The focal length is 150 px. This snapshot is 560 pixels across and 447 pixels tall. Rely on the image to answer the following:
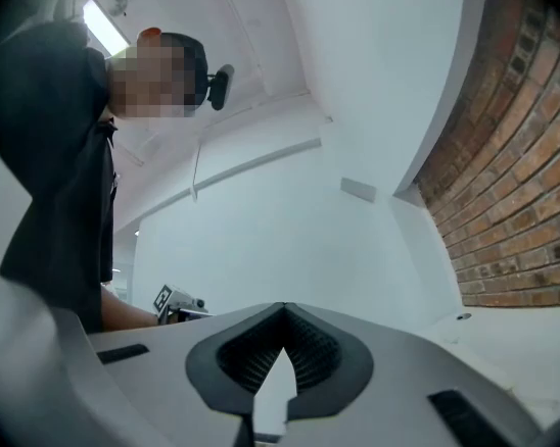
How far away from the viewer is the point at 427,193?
1.912ft

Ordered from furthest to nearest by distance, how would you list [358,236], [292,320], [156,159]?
[156,159] → [358,236] → [292,320]

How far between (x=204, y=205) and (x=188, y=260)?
495 millimetres

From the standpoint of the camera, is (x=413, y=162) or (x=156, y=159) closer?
(x=413, y=162)

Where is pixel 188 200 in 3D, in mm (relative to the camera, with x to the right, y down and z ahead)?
(-905, -230, 1409)

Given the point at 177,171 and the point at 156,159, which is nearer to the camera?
the point at 177,171

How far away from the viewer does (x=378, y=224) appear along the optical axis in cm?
84.0

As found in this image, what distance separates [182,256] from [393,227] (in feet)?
5.012

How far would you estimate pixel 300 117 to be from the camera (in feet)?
4.436

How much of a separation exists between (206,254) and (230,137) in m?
1.254

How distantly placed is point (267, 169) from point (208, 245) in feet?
2.531

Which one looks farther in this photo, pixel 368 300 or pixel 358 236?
pixel 358 236

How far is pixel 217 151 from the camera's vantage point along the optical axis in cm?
150.4

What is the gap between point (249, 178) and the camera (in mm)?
1281

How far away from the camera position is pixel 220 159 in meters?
1.428

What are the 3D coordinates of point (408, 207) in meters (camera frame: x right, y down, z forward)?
(0.680, -0.090, 0.667)

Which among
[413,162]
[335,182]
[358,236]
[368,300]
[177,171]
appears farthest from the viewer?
[177,171]

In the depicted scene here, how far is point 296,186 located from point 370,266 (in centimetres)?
73.9

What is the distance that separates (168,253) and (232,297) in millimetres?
809

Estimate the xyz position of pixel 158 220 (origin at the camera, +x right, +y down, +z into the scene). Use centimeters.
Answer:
(-132.8, -3.5, 146.3)

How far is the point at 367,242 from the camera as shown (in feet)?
2.695

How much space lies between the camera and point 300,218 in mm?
1009

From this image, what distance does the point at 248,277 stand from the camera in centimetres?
95.2
